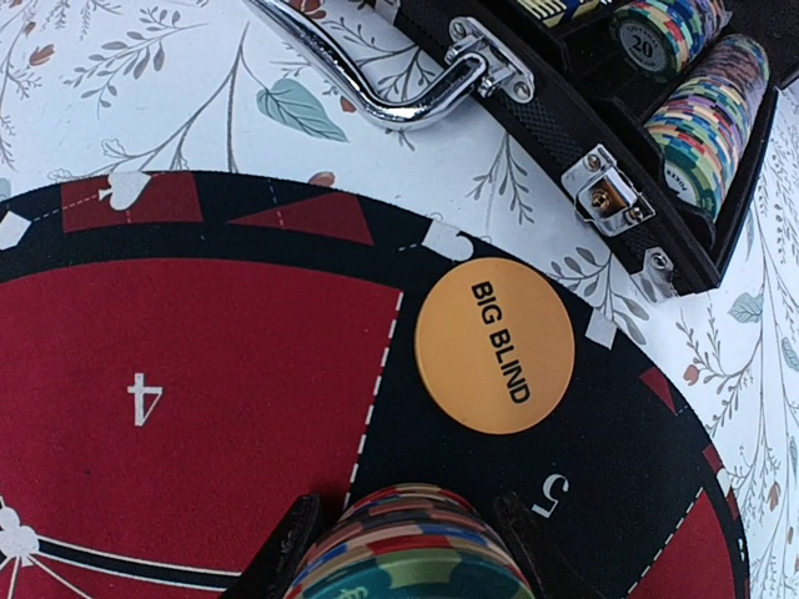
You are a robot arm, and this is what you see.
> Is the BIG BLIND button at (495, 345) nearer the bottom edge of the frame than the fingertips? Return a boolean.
False.
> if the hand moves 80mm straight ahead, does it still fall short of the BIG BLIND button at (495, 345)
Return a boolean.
False
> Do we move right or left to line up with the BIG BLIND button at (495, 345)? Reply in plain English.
Relative to my fingers, the BIG BLIND button at (495, 345) is on my right.
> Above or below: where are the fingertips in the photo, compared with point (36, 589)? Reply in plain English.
The fingertips appear above point (36, 589) in the photo.
